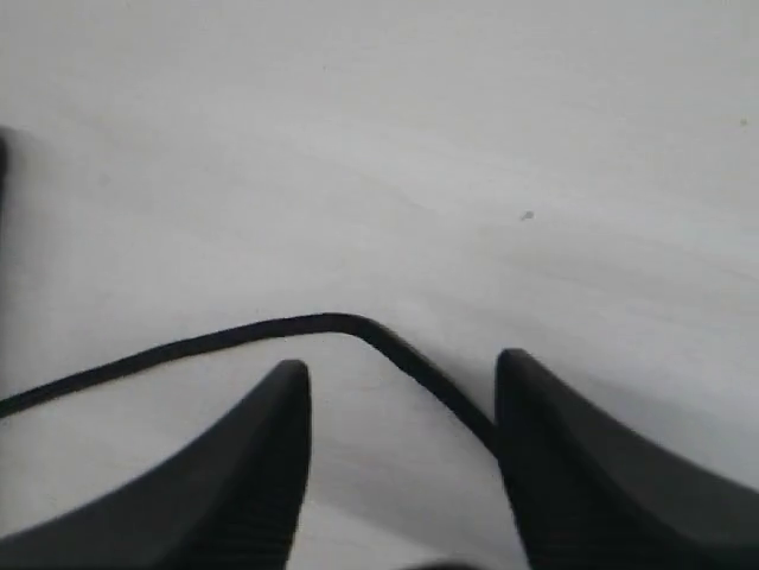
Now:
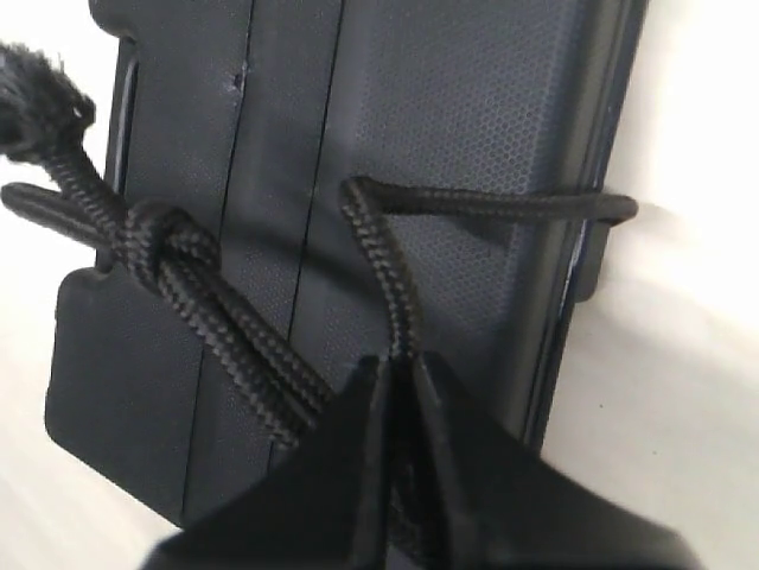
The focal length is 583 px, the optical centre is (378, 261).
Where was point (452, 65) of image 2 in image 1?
out of view
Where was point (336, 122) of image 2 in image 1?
out of view
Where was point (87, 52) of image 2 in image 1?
out of view
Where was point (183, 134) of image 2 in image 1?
out of view
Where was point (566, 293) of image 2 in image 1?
out of view
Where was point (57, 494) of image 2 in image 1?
out of view
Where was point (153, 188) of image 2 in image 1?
out of view
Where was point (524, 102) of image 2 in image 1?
out of view
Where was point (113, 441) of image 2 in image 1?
out of view
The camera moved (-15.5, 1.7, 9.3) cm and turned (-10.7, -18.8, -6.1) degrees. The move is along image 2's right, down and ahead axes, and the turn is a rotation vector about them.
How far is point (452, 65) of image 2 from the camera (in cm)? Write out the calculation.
In image 1: out of view, so can't triangulate
Depth ≈ 16.1 cm
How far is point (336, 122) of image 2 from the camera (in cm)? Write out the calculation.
In image 1: out of view, so can't triangulate
Depth ≈ 18.1 cm
